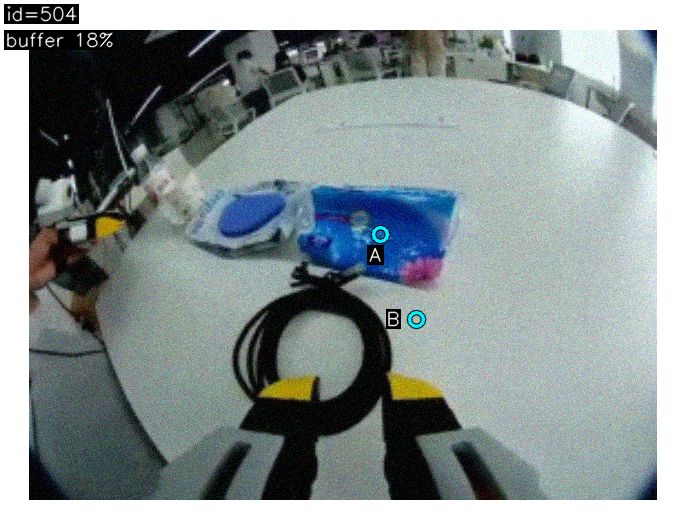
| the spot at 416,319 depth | 153 millimetres |
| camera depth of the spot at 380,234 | 197 millimetres |
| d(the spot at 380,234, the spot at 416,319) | 79 millimetres |
